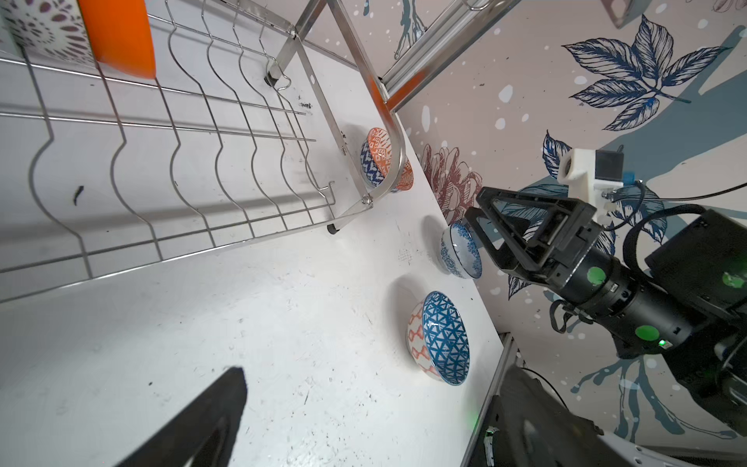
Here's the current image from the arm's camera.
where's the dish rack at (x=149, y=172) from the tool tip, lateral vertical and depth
7.7 in left, 1.0 in up and 6.6 in forward, gripper frame.

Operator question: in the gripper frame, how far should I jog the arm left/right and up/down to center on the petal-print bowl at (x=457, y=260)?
In the gripper's frame, pointing the fingers straight at the petal-print bowl at (x=457, y=260) calls for a shift of 6.5 in right and 7.3 in down.

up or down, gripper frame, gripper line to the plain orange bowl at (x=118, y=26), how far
Nudge it 4.6 in up.

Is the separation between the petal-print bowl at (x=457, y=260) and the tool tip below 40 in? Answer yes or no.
yes

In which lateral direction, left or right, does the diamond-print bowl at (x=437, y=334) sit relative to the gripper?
Right, that's it.

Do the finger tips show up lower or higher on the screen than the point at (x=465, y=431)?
In the picture, the finger tips appear higher than the point at (x=465, y=431).

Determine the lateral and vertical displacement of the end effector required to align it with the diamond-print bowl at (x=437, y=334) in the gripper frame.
The sideways and vertical offset from the gripper's axis to the diamond-print bowl at (x=437, y=334) is 4.2 in right and 9.6 in down.

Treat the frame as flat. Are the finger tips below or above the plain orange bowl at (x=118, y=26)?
In the frame, the finger tips are below the plain orange bowl at (x=118, y=26).

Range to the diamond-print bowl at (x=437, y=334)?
Looks like 16.6 in.

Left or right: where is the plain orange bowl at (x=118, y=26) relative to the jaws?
I'd say left.

